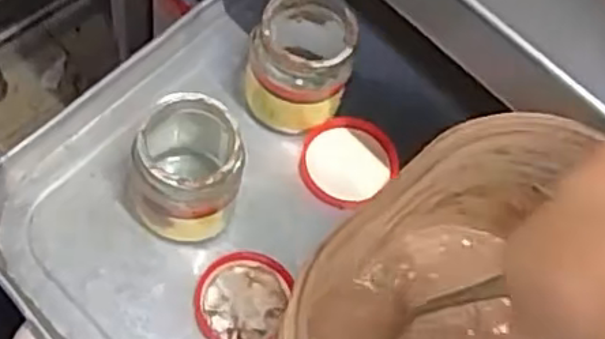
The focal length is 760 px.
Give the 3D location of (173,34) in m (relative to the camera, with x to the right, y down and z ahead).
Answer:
(-0.094, -0.098, 0.550)

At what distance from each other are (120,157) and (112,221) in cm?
4.7

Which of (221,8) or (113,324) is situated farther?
(221,8)

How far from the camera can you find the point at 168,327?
1.545 ft

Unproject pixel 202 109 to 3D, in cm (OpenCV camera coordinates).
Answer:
(-6.0, -3.6, 45.2)

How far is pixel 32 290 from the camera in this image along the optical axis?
1.513 feet

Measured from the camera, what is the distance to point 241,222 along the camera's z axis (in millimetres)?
520

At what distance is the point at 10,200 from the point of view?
482mm

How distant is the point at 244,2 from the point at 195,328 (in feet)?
0.84

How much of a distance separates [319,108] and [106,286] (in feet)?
0.61

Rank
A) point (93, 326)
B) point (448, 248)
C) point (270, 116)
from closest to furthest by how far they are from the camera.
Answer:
point (448, 248)
point (93, 326)
point (270, 116)

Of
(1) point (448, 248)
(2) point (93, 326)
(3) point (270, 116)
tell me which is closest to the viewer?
(1) point (448, 248)

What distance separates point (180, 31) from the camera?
1.809ft

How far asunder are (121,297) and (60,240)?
56mm

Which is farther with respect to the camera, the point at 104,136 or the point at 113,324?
the point at 104,136

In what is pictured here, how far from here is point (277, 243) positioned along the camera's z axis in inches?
20.45

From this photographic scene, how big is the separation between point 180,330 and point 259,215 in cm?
9.8

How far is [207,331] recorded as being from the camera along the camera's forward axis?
46.8 cm

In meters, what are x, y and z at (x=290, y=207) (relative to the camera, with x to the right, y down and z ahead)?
(-0.009, 0.026, 0.525)

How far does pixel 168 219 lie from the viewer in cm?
45.6

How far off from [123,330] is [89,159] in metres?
0.12

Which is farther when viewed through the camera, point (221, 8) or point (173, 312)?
point (221, 8)

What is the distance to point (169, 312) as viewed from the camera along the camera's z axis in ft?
1.56
